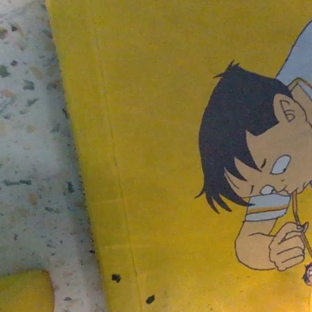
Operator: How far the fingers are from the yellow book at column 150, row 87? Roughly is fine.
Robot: 5cm
